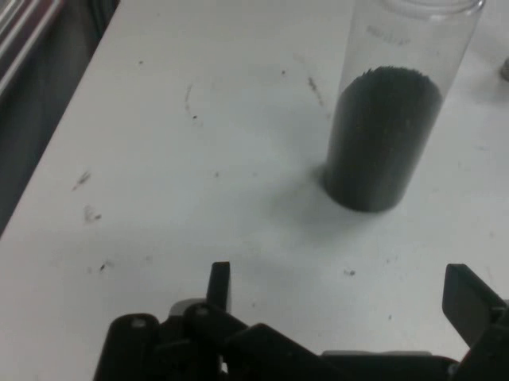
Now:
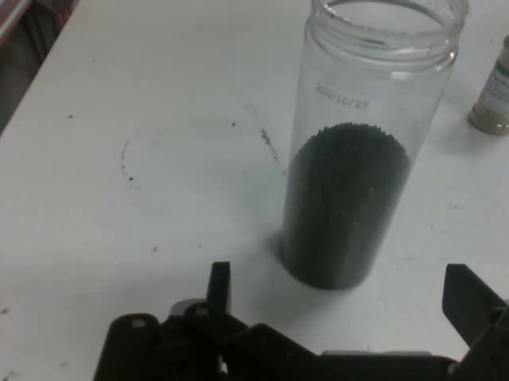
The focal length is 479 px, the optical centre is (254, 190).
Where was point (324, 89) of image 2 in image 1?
[373, 30]
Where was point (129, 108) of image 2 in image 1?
[190, 56]
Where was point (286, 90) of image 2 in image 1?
[331, 43]
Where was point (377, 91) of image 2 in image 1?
[417, 32]
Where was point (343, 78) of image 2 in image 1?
[390, 20]
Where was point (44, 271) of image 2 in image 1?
[127, 188]
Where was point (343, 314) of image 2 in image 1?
[376, 232]
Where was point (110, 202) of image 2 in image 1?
[178, 135]
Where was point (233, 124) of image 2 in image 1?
[283, 72]
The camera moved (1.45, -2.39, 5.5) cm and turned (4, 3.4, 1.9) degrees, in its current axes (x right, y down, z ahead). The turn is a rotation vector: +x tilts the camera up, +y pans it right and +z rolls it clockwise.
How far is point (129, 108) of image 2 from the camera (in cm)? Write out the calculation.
Same point in image 1: (190, 56)
Lens distortion: small
Corrected for the turn = (190, 56) rotated by (-4, -3.4, -1.9) degrees = (158, 93)
Shift in x = 158 − 129 = 29 px
Pixels from centre = 158 − 254 = -96 px
Depth = (focal length × move right − pixels from centre × move ahead) / shift = (479 × 1.45 − (-96) × 5.5) / 29 = (694.55 − (-528)) / 29 = 1222.55 / 29 = 42.2 cm
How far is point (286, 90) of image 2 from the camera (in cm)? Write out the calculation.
Same point in image 1: (331, 43)
Lens distortion: small
Corrected for the turn = (331, 43) rotated by (-4, -3.4, -1.9) degrees = (297, 78)
Shift in y = 78 − 90 = -12 px
Pixels from centre = 78 − 190 = -112 px
Depth = (focal length × move down − pixels from centre × move ahead) / shift = (479 × (-2.39) − (-112) × 5.5) / (-12) = (-1144.81 − (-616)) / (-12) = -528.81 / (-12) = 44.1 cm
